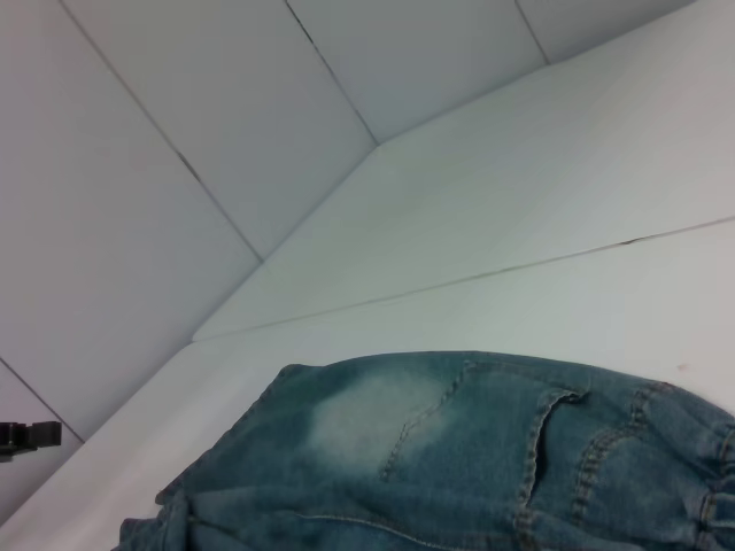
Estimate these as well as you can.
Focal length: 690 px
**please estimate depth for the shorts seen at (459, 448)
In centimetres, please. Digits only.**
39.9

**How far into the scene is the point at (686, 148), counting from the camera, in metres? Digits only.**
0.610

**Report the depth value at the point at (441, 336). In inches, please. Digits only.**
23.1

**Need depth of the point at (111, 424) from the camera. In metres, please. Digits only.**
0.932

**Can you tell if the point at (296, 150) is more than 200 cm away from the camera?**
No.

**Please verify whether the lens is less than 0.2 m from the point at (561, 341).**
No.

